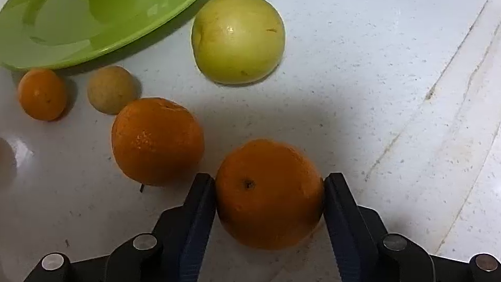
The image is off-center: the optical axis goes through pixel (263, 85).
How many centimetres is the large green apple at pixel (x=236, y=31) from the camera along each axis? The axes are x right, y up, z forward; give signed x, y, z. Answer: -1.5, 3.0, 15.1
